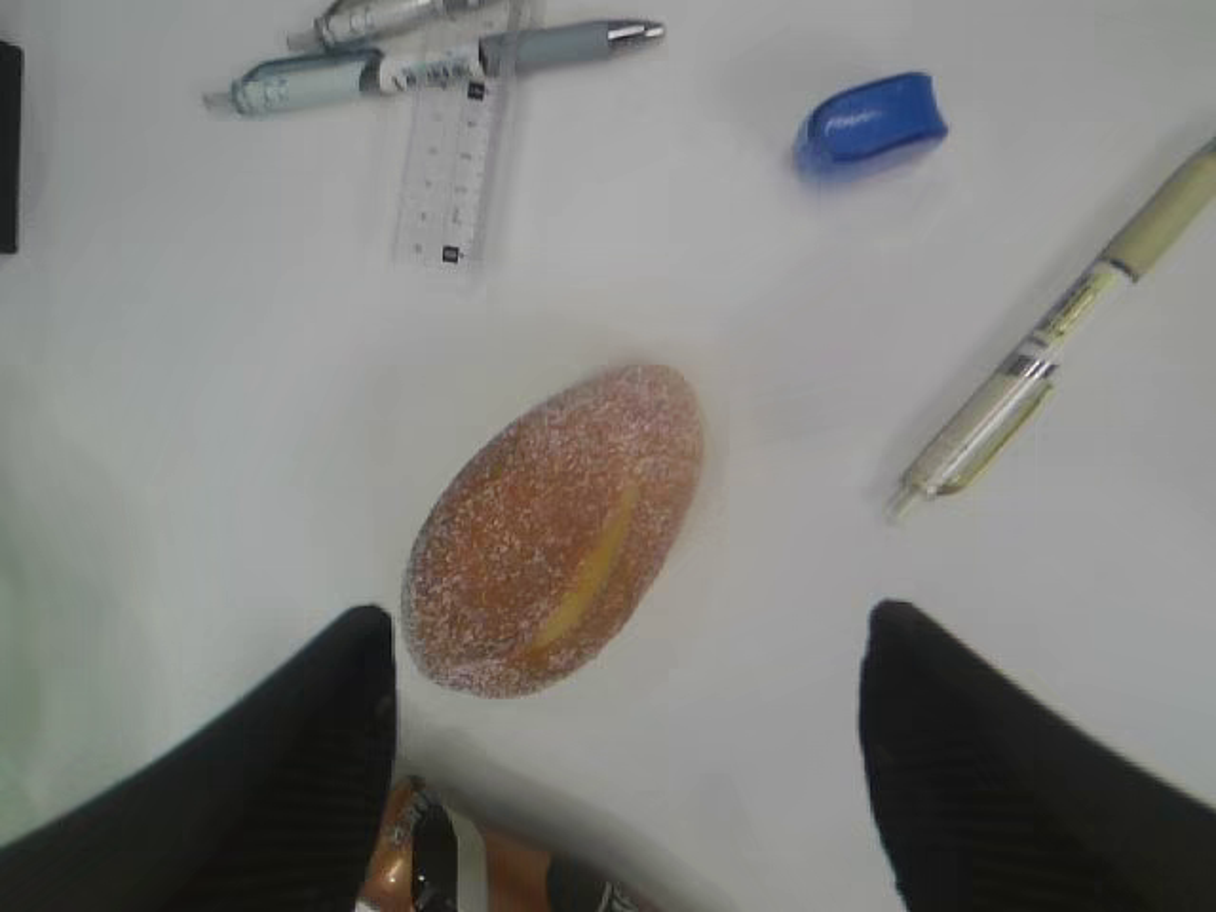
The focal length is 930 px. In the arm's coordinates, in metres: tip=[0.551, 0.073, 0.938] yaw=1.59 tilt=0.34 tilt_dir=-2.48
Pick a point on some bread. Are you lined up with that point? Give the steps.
Bread: at (551, 532)
Going straight down, the gripper lands at: (735, 473)
Offset right in the image ≈ -0.042 m
Offset up in the image ≈ -0.008 m
Image right, in the arm's axes = (cos(yaw), sin(yaw)) = (cos(1.59), sin(1.59)) = (-0.019, 1.000)
Image up, in the arm's axes = (-sin(yaw), cos(yaw)) = (-1.000, -0.019)
Move = offset right × image right + offset up × image up = -0.042 × (-0.019, 1.000) + (-0.008) × (-1.000, -0.019) = (0.009, -0.042) m
New position = tip + move = (0.551, 0.073) + (0.009, -0.042) = (0.560, 0.031) m
Distance to move = √(0.009² + (-0.042)²) = 0.043 m
Lined up (within 0.02 m)? 0.043 ≥ 0.02, so no
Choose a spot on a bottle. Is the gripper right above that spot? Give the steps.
Bottle: at (437, 863)
Going straight down, the gripper lands at: (735, 473)
Offset right in the image ≈ -0.080 m
Offset up in the image ≈ -0.110 m
Image right, in the arm's axes = (cos(yaw), sin(yaw)) = (cos(1.59), sin(1.59)) = (-0.019, 1.000)
Image up, in the arm's axes = (-sin(yaw), cos(yaw)) = (-1.000, -0.019)
Move = offset right × image right + offset up × image up = -0.080 × (-0.019, 1.000) + (-0.110) × (-1.000, -0.019) = (0.112, -0.078) m
New position = tip + move = (0.551, 0.073) + (0.112, -0.078) = (0.663, -0.005) m
Distance to move = √(0.112² + (-0.078)²) = 0.136 m
Lined up (within 0.02 m)? 0.136 ≥ 0.02, so no
